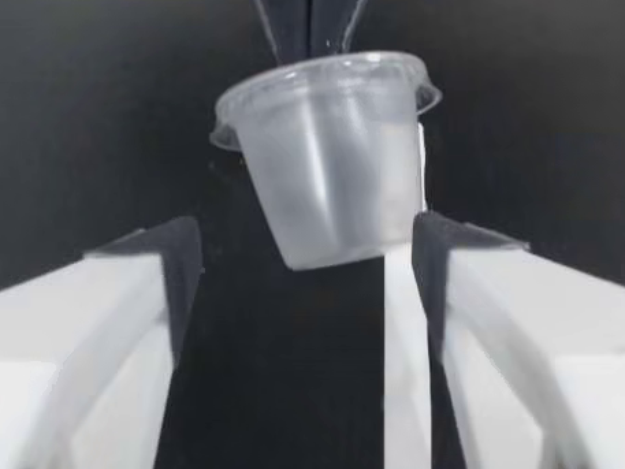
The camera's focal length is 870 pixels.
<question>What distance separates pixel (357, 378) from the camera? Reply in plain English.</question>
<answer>Pixel (357, 378) sits about 0.170 metres away.</answer>
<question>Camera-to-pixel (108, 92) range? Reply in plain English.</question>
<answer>It's roughly 0.200 metres from the lens.</answer>
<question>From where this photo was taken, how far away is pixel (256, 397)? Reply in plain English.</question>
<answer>Maybe 0.169 metres.</answer>
